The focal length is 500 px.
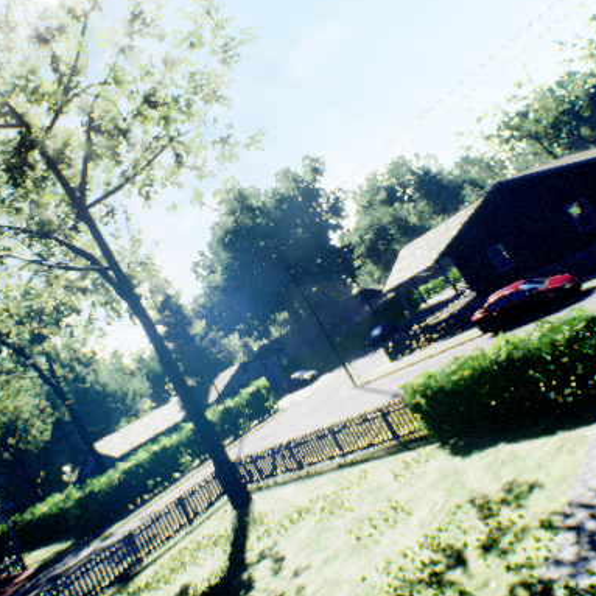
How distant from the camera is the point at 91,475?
56.8m

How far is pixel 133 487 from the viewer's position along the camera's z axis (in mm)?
36182

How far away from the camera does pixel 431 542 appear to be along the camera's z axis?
9708mm

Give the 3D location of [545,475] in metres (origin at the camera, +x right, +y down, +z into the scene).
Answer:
(4.54, 3.23, 9.96)

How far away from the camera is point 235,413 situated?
1742 inches

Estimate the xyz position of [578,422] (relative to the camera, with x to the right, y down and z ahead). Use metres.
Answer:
(5.89, 2.57, 11.33)

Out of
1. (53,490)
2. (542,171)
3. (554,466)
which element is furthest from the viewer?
(53,490)

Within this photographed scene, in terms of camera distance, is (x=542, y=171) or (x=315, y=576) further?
(x=542, y=171)

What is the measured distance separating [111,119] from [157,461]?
27.1 metres

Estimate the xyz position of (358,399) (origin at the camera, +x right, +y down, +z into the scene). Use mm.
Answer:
(3266, 5513, 28861)

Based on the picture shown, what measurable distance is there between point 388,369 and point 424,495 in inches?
824

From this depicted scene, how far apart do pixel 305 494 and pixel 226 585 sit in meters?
4.47

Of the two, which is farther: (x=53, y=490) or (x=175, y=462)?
(x=53, y=490)

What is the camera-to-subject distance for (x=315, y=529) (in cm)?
1358

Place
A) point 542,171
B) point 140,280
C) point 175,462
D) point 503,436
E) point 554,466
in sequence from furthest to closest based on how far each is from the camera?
point 175,462
point 542,171
point 140,280
point 503,436
point 554,466

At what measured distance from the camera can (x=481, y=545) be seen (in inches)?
351

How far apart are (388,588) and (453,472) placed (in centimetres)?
391

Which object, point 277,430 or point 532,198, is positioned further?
point 277,430

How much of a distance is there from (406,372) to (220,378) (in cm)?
3513

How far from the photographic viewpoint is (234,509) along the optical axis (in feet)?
65.8

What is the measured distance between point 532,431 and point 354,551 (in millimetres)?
4856

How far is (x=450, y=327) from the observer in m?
34.8

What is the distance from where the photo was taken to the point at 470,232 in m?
31.9
